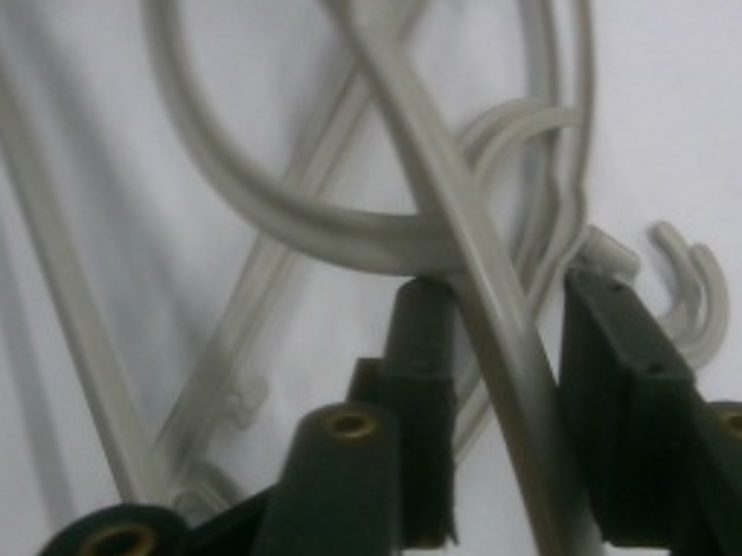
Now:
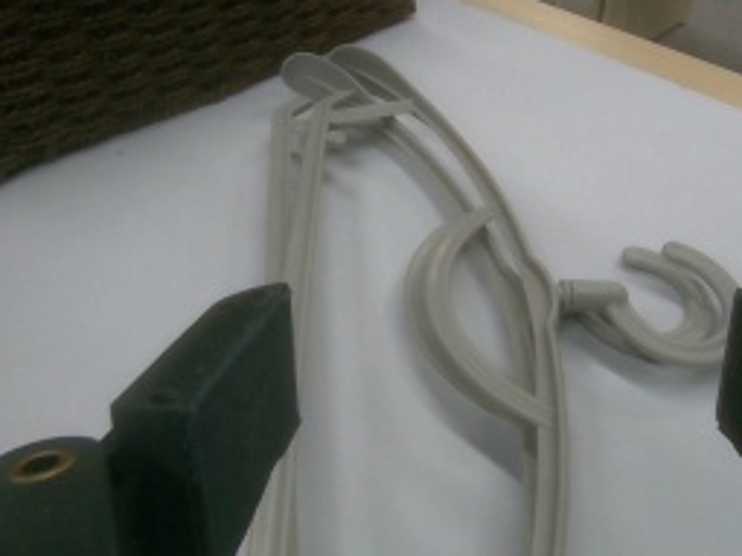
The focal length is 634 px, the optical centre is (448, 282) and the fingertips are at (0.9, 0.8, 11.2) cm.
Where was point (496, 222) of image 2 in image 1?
[571, 131]
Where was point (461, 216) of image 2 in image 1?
[545, 102]
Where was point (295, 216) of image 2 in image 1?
[399, 5]
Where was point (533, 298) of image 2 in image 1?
[563, 225]
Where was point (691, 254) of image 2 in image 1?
[711, 266]
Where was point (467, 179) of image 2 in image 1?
[572, 64]
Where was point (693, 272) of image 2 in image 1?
[703, 281]
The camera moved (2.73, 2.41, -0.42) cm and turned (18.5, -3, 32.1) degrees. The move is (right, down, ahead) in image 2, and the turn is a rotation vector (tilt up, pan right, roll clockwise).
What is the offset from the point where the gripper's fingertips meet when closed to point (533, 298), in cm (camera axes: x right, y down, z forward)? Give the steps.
In image 1: (563, 225)
Lens distortion: small
With the camera's turn undone = (563, 225) rotated by (-18.5, 3, -32.1) degrees = (605, 358)
Parallax in x = 605 - 533 = 72 px
Pixels from centre = 605 - 448 = 157 px
Depth = (focal length * move right - pixels from centre * move ahead) / parallax = (634 * 2.73 - 157 * (-0.42)) / 72 = (1730.82 - (-65.94)) / 72 = 1796.76 / 72 = 25.0 cm
Right of the camera = (x - centre x) * depth / focal length = (533 - 448) * 25.0 / 634 = 3.4 cm
Down from the camera = (y - centre y) * depth / focal length = (298 - 282) * 25.0 / 634 = 0.6 cm
From the fingertips = (right, down, depth) - fingertips = (3.4, 0.6, 25.0) - (0.9, 0.8, 11.2) = (2.5, -0.2, 13.8) cm
Is that point where the fingertips would close? no
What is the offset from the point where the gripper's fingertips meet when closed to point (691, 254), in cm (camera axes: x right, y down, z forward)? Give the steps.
In image 1: (711, 266)
Lens distortion: small
With the camera's turn undone = (711, 266) rotated by (-18.5, 3, -32.1) degrees = (757, 312)
Parallax in x = 757 - 691 = 66 px
Pixels from centre = 757 - 448 = 309 px
Depth = (focal length * move right - pixels from centre * move ahead) / parallax = (634 * 2.73 - 309 * (-0.42)) / 66 = (1730.82 - (-129.78)) / 66 = 1860.6 / 66 = 28.2 cm
Right of the camera = (x - centre x) * depth / focal length = (691 - 448) * 28.2 / 634 = 10.8 cm
Down from the camera = (y - centre y) * depth / focal length = (254 - 282) * 28.2 / 634 = -1.2 cm
From the fingertips = (right, down, depth) - fingertips = (10.8, -1.2, 28.2) - (0.9, 0.8, 11.2) = (9.9, -2.0, 17.0) cm
Is that point where the fingertips would close? no
